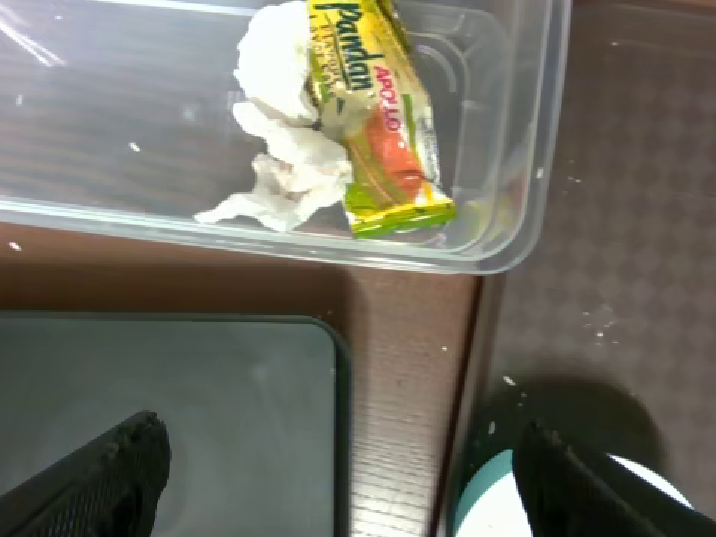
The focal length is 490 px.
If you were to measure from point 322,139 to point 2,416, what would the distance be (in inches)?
9.49

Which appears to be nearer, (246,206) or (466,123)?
(246,206)

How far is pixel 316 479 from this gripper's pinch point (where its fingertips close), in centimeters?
19.2

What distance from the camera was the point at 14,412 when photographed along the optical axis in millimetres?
267

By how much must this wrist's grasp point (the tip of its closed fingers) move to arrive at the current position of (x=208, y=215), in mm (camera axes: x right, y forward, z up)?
(-69, 141, 60)

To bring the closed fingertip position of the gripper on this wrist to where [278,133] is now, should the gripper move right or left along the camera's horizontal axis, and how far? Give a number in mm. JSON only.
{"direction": "left", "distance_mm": 33}

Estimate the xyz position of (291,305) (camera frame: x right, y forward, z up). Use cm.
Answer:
(-3.7, 26.7, -2.0)

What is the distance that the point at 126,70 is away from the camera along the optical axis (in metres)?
0.263

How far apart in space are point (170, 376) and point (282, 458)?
77 millimetres

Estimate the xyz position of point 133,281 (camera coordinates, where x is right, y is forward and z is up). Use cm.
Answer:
(-12.7, 26.8, -0.7)

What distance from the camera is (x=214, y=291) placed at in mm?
268

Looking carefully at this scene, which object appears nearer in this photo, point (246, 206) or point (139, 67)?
point (246, 206)

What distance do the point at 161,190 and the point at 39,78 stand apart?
95 millimetres

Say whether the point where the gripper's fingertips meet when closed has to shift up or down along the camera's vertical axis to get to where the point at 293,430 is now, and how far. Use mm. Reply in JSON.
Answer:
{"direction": "down", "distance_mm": 56}

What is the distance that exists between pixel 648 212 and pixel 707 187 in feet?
0.111

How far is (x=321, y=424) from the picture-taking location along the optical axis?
0.266 meters

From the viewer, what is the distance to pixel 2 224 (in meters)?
0.268

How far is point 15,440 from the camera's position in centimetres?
26.7

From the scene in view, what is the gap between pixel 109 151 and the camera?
10.40 inches

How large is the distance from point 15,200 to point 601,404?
345 millimetres

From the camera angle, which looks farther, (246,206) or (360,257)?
(360,257)

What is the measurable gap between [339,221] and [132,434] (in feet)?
0.617

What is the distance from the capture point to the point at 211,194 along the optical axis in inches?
10.39

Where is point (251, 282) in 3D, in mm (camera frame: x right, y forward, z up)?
(-59, 267, -8)

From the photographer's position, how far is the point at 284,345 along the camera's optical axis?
26.5 centimetres
